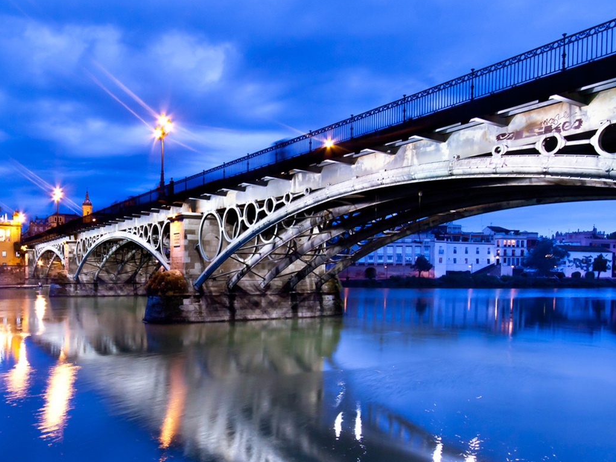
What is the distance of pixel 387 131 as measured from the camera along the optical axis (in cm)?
1543

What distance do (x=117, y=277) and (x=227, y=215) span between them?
28.4 meters

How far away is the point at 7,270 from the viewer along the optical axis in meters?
64.2

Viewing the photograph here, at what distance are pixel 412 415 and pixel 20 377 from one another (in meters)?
8.73

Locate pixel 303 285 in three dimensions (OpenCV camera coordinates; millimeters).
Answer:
(-337, 2857, 26228)

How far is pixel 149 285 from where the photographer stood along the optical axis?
23065 mm

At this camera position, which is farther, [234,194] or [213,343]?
[234,194]

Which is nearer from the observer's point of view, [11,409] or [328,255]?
[11,409]

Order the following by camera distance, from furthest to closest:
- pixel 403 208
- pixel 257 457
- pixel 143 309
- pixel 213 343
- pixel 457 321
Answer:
pixel 143 309
pixel 457 321
pixel 403 208
pixel 213 343
pixel 257 457

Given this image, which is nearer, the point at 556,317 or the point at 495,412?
the point at 495,412

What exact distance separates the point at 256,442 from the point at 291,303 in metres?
18.2

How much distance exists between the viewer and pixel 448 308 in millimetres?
38914

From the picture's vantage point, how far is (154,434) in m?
7.30

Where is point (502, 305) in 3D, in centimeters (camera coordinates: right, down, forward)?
(1515, 618, 4347)

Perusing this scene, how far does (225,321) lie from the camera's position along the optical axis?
23207mm

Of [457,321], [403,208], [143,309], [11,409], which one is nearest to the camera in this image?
[11,409]

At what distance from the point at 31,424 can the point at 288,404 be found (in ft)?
15.0

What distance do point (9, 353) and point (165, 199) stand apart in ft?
39.1

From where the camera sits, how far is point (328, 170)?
1860 centimetres

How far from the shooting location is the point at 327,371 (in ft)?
41.9

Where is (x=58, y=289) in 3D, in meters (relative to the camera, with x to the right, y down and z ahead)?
(-23.52, 5.44, 44.56)

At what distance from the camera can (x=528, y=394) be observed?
11.2 m

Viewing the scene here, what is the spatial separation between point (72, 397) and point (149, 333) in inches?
401
